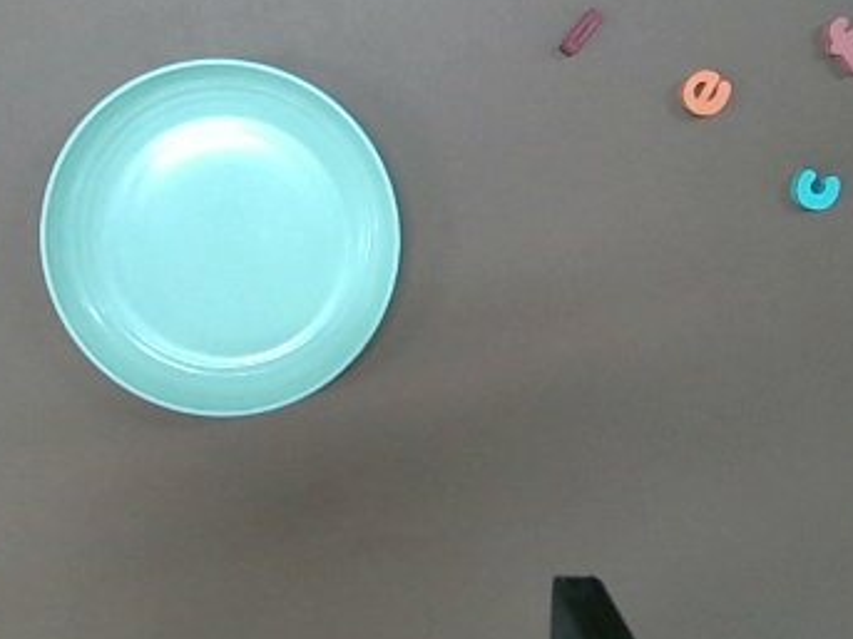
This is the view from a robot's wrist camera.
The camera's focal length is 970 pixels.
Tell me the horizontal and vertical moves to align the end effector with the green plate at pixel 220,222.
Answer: Move the gripper 0.053 meters to the left and 0.036 meters up.
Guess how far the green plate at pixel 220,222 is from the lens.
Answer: That's 0.546 meters.
